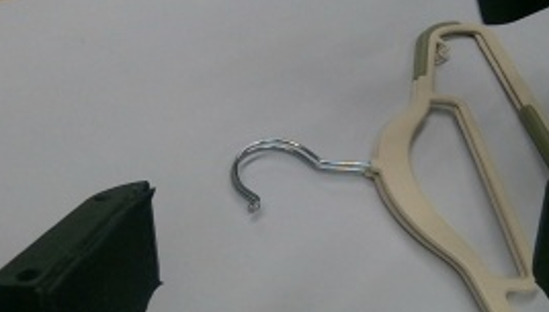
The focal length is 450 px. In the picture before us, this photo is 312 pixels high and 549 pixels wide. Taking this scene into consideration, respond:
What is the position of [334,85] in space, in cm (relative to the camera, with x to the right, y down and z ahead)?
(4.5, -5.1, 32.5)

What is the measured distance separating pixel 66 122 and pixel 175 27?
13.6 centimetres

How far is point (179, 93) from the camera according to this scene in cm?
30.5

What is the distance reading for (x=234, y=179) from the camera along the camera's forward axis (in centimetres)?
24.3

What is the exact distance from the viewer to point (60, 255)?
0.226 ft

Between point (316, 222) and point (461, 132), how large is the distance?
132 mm

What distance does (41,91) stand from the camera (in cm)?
29.7

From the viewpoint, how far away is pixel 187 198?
0.235 m

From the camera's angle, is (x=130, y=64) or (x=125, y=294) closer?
(x=125, y=294)

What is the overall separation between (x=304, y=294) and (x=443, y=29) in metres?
0.302

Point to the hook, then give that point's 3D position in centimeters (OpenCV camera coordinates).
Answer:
(275, 144), at (0.1, -0.7, 26.9)

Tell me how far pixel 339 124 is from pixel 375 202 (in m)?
0.069

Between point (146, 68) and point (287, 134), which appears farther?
point (146, 68)

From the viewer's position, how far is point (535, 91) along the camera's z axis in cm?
33.8

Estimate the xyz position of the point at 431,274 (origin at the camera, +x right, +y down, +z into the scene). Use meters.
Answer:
(0.076, 0.057, 0.207)

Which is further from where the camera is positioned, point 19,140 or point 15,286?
point 19,140

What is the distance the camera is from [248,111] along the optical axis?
11.60 inches

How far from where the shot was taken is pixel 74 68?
319 mm
